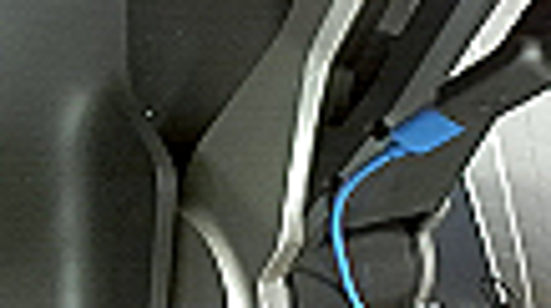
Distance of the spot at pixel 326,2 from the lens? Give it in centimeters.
Its depth is about 18.4 centimeters.
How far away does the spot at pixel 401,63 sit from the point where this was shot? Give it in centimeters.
It's roughly 18.3 centimeters from the lens.
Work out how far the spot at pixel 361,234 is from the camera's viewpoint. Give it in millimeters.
The spot at pixel 361,234 sits about 257 millimeters away.
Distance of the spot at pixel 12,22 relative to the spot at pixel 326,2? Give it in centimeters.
Close to 14.3 centimeters.
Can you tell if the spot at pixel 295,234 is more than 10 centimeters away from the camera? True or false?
true
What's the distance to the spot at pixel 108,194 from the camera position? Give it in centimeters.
Close to 22.4 centimeters.
